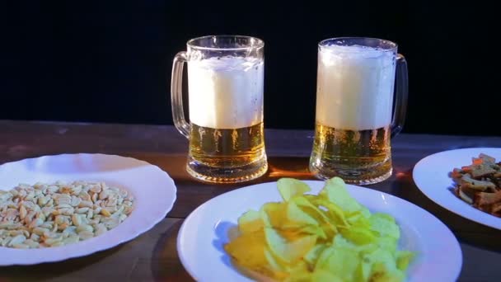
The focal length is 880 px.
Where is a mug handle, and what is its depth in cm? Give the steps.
Position in the image: (179, 94)
Edge pixels: (177, 54), (181, 133)
Span in the image = √((181 − 177)² + (133 − 54)²) = 79 px
Real span ≈ 8.6 cm
Depth = focal length × real span / span in the image = 880 × 8.6 / 79 = 95.8 cm
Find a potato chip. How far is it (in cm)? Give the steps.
Position in the image: (292, 188)
Edge pixels: (278, 187), (311, 188)
Span in the image = √((311 − 278)² + (188 − 187)²) = 33 px
Real span ≈ 2.9 cm
Depth = focal length × real span / span in the image = 880 × 2.9 / 33 = 77.3 cm
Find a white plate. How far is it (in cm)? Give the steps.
Position in the image: (444, 184)
Edge pixels: (428, 156), (497, 228)
Span in the image = √((497 − 428)² + (228 − 156)²) = 100 px
Real span ≈ 10.1 cm
Depth = focal length × real span / span in the image = 880 × 10.1 / 100 = 88.9 cm
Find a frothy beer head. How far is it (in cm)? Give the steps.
Position in the image: (354, 86)
Edge pixels: (353, 129), (357, 45)
Span in the image = √((357 − 353)² + (129 − 45)²) = 84 px
Real span ≈ 8.4 cm
Depth = focal length × real span / span in the image = 880 × 8.4 / 84 = 88.0 cm
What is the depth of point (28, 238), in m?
0.78
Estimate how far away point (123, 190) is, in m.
0.88
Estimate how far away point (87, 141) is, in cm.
104.8
